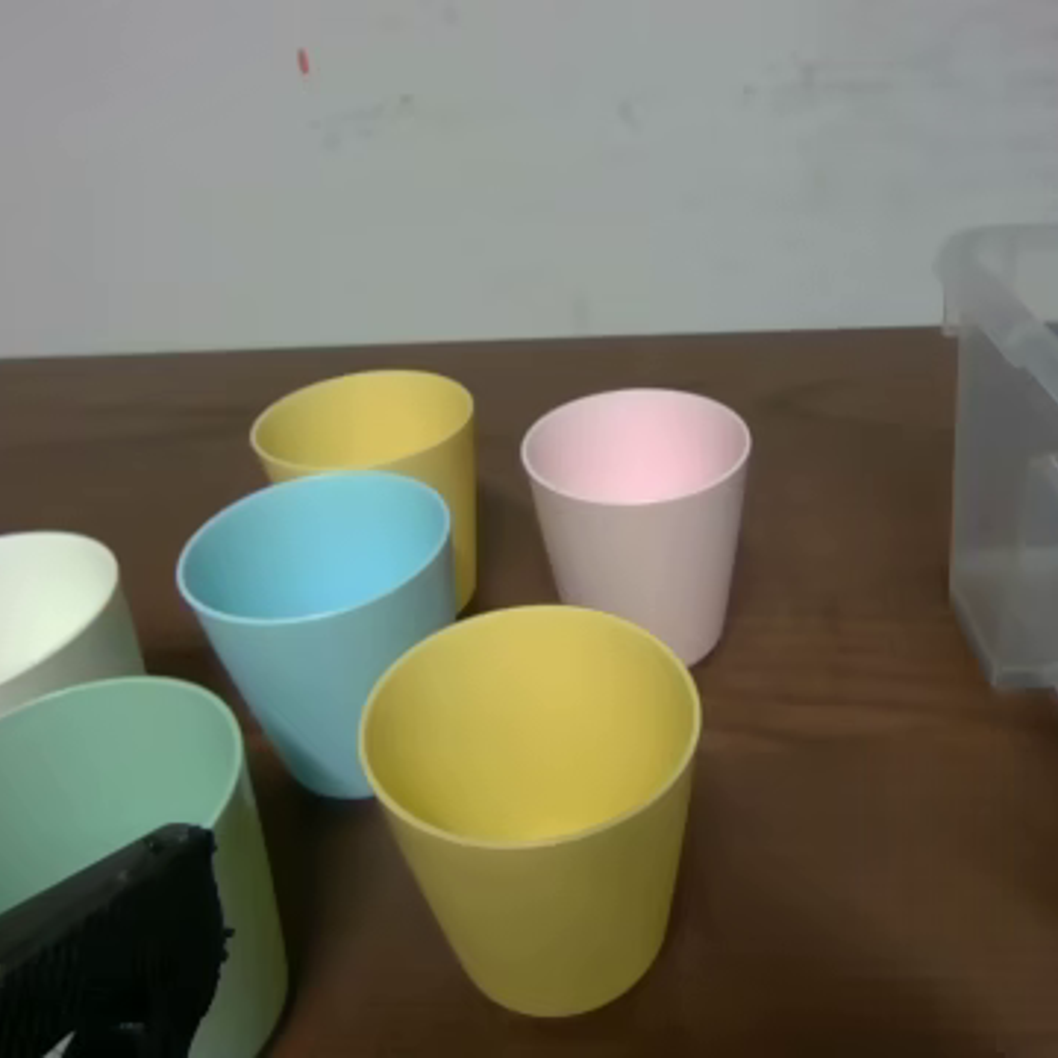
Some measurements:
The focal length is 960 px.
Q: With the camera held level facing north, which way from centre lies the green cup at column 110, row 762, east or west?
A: west
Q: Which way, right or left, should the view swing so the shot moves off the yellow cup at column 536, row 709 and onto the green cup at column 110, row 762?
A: left
